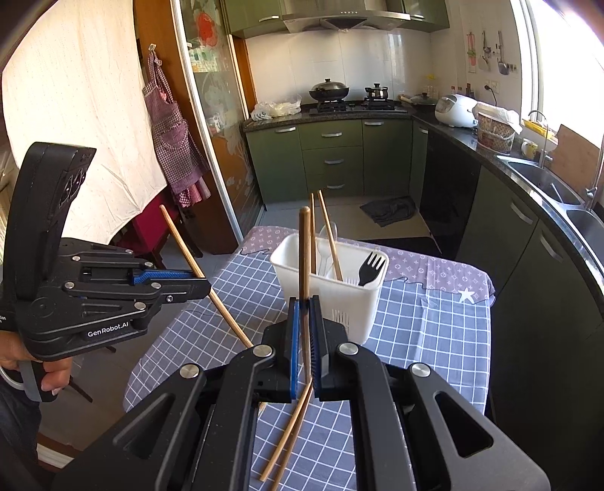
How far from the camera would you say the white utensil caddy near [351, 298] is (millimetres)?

around 265mm

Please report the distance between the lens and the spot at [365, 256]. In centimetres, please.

around 29.4cm

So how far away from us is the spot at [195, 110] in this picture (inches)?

around 37.6in

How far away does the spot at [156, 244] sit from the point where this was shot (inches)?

around 48.8in

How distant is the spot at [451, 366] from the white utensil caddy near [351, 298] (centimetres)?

around 22.3cm

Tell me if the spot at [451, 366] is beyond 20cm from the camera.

yes

